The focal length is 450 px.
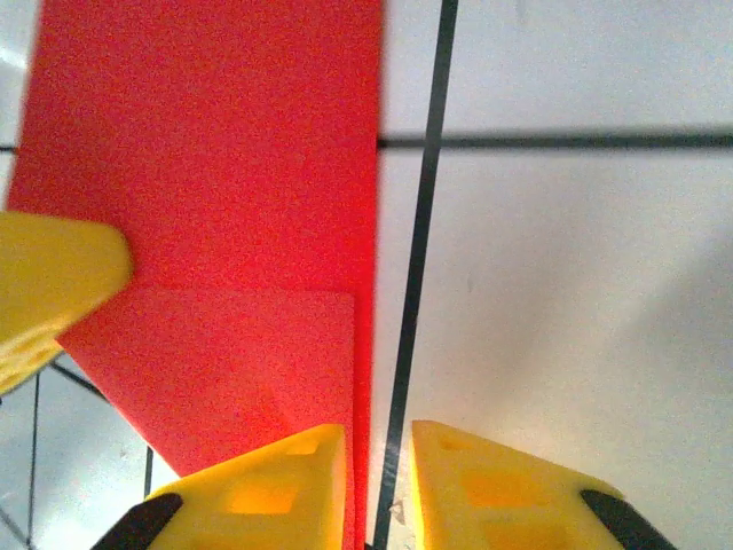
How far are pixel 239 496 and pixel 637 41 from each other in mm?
102

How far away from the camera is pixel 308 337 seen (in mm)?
114

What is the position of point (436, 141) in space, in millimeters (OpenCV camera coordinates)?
(16, -31, 100)

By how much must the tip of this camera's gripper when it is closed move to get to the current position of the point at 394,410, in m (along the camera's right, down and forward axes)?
(0.005, -0.003, 0.015)

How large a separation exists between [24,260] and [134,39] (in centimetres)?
7.1

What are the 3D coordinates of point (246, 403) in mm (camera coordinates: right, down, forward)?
(-32, 33, 119)

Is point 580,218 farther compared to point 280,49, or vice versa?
point 280,49

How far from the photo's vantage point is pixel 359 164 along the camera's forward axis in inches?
4.37

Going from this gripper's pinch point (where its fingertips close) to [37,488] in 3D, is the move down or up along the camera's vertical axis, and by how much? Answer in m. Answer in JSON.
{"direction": "down", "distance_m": 0.070}

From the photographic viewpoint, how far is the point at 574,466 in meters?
0.086

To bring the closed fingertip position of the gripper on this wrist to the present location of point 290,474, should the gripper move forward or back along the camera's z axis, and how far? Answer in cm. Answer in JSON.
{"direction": "back", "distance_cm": 2.4}

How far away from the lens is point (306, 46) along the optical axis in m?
0.115

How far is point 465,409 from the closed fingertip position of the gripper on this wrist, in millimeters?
21

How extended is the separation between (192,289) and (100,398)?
10.5 cm

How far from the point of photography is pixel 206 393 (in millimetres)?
122

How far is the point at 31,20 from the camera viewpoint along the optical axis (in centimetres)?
21.7

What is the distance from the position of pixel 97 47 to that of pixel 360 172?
0.088m

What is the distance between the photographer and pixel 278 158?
0.117 meters

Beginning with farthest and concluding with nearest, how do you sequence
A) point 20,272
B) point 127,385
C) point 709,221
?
point 127,385, point 20,272, point 709,221

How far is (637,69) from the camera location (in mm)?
79

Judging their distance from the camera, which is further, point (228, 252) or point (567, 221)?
point (228, 252)

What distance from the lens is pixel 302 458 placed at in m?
0.074

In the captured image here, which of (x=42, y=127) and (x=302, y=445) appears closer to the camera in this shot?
(x=302, y=445)

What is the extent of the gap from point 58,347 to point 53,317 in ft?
0.104

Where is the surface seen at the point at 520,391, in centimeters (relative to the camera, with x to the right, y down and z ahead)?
(3.1, 2.3, 9.1)

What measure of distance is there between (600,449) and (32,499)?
271 millimetres

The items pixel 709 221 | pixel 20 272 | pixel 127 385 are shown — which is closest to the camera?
pixel 709 221
